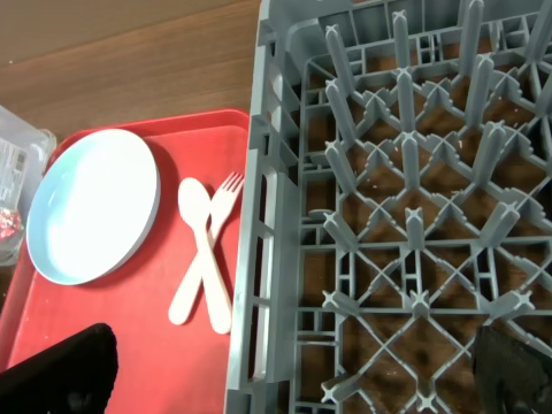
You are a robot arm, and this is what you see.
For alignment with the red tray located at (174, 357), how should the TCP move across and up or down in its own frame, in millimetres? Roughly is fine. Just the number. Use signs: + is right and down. (-112, 197)
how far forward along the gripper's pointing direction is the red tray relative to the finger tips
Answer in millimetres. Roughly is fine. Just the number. 181
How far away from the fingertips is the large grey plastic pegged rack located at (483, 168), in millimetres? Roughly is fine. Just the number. 233
